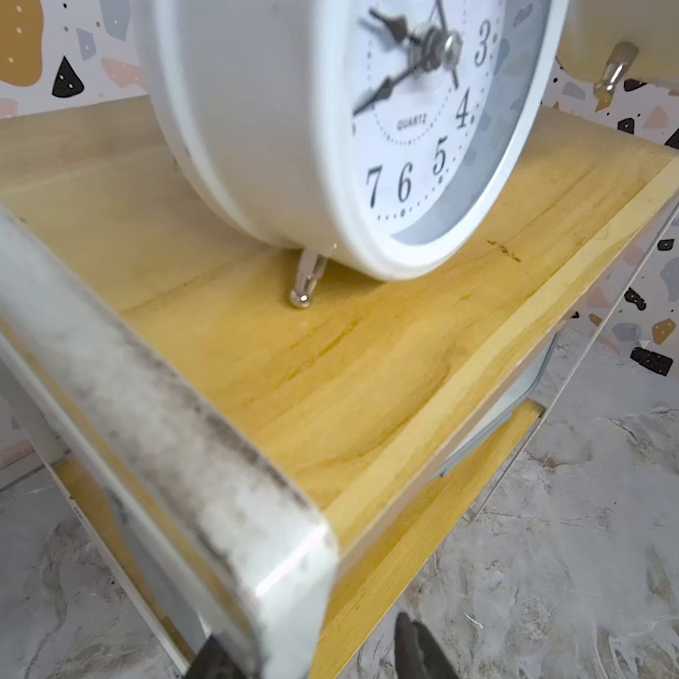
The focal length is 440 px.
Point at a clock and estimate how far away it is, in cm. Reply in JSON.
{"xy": [346, 107], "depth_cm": 6.7}
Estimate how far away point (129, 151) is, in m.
0.154
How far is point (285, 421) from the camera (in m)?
0.086
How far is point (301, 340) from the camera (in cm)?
10.1
